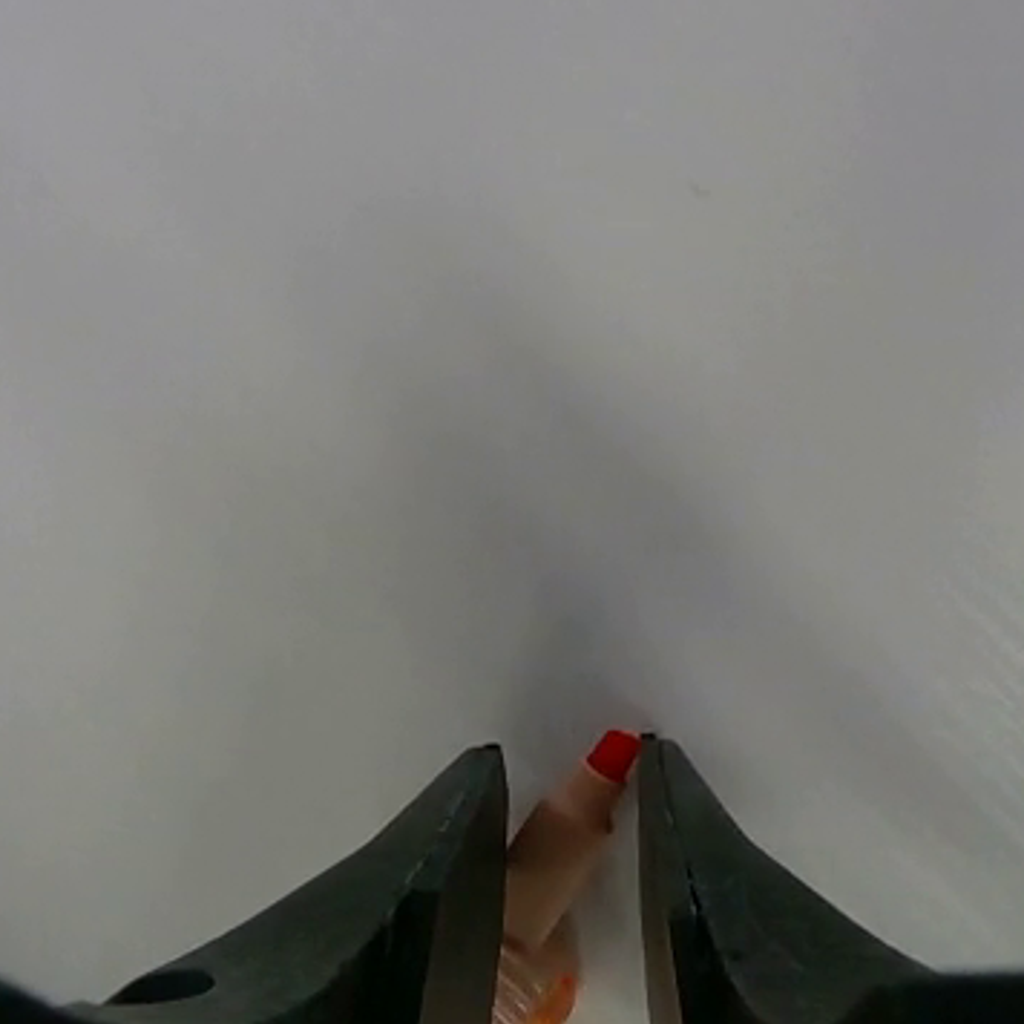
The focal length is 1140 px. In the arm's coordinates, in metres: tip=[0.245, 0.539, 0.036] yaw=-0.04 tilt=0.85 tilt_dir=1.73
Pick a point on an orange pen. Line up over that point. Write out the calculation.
Orange pen: at (553, 855)
Going straight down, the gripper lands at: (576, 768)
Error right in the image ≈ -0.003 m
Error up in the image ≈ -0.011 m
Image right, in the arm's axes = (cos(yaw), sin(yaw)) = (cos(-0.04), sin(-0.04)) = (0.999, -0.040)
Image up, in the arm's axes = (-sin(yaw), cos(yaw)) = (0.040, 0.999)
Move = error right × image right + error up × image up = -0.003 × (0.999, -0.040) + (-0.011) × (0.040, 0.999) = (-0.003, -0.011) m
New position = tip + move = (0.245, 0.539) + (-0.003, -0.011) = (0.242, 0.528) m
Distance to move = √((-0.003)² + (-0.011)²) = 0.011 m
Lined up already (within 0.02 m)? 0.011 < 0.02, so yes
